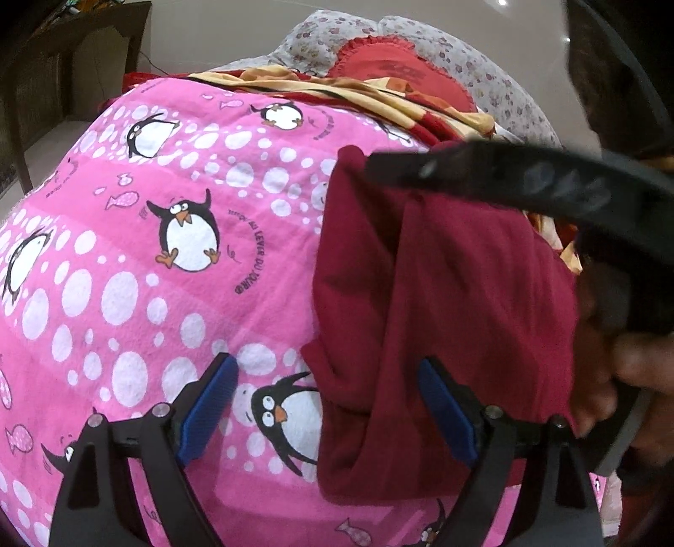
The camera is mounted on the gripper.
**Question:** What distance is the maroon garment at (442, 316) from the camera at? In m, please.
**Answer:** 0.130m

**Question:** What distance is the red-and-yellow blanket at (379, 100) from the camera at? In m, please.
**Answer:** 0.224m

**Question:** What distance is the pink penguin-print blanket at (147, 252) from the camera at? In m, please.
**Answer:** 0.104m

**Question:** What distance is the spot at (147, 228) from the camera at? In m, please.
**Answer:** 0.109m

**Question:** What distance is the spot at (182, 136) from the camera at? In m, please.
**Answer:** 0.156m

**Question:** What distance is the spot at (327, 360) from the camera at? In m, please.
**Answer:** 0.119m

